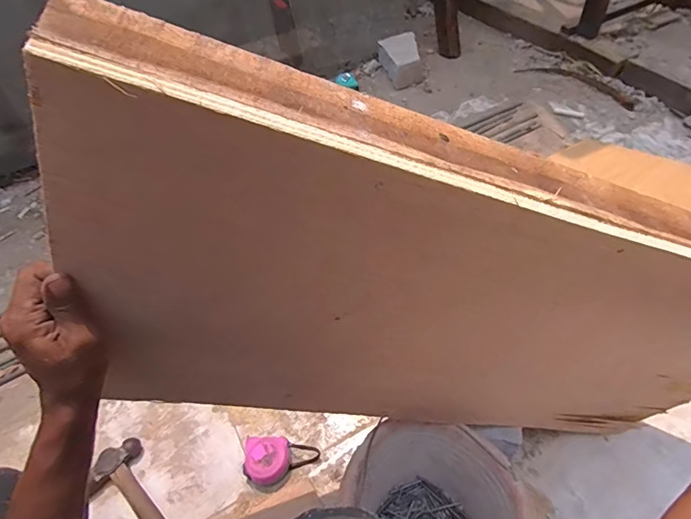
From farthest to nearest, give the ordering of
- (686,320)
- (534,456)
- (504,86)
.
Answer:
(504,86) → (534,456) → (686,320)

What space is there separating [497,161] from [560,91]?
1.471m

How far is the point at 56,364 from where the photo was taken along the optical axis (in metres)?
0.335

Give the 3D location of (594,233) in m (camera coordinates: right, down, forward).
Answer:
(0.193, -0.020, 0.346)

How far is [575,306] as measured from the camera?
1.437 ft

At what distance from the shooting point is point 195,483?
808 mm

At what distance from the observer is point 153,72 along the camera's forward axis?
0.229 m

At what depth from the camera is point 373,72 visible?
177.1cm

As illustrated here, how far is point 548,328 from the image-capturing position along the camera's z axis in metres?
0.468

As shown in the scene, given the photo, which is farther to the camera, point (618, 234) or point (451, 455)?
point (451, 455)

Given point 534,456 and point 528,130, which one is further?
point 528,130

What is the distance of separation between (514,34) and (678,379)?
1.701 metres

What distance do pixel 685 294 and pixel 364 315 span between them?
313mm

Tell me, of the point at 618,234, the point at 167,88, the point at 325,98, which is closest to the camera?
the point at 167,88

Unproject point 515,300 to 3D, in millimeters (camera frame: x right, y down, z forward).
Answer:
(157, 38, 412)

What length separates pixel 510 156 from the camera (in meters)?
0.350

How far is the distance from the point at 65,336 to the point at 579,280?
0.429 metres

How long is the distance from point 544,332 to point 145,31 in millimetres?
444

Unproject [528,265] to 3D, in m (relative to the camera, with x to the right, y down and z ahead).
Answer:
(0.153, 0.005, 0.371)

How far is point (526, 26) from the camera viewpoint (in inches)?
71.82

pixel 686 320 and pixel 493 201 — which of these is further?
pixel 686 320

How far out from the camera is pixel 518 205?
0.313m

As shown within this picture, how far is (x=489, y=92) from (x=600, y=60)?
16.40 inches
